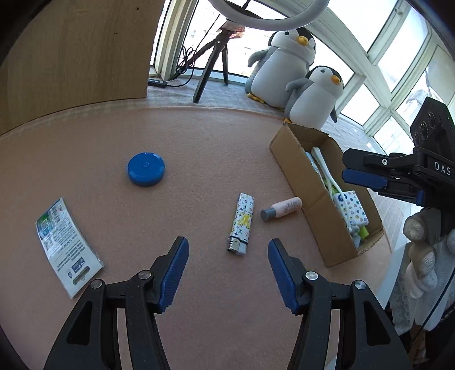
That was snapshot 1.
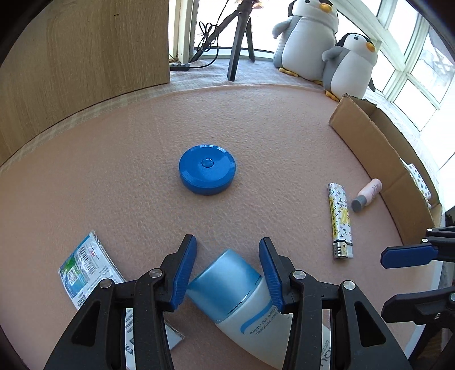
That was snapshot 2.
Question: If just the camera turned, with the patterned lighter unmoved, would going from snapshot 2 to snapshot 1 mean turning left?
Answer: no

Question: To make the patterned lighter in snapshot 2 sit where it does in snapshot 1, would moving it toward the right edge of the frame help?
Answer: no

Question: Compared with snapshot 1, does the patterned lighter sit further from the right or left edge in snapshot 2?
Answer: left

